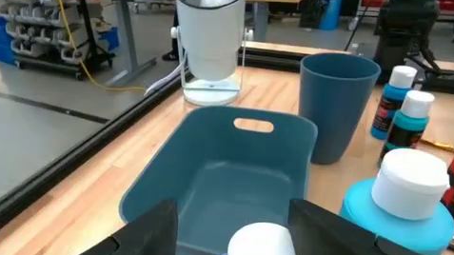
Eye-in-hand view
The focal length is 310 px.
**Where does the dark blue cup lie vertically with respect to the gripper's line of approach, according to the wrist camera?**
0.4 inches up

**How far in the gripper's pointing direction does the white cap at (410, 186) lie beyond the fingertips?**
0.9 inches

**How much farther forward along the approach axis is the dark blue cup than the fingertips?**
9.2 inches

